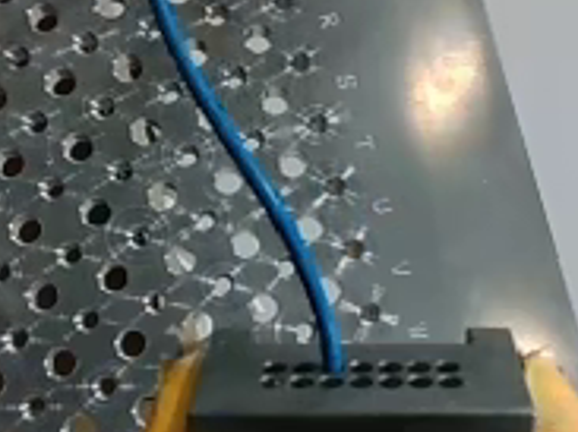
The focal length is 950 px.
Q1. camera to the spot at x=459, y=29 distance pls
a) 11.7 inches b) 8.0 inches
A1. a

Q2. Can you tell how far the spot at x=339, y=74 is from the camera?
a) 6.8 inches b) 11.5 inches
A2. b

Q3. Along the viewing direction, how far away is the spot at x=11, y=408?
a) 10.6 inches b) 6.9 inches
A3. a

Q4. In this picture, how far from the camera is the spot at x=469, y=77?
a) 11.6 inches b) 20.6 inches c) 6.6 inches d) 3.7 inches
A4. a

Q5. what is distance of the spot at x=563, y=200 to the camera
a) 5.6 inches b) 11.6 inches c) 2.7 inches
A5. b

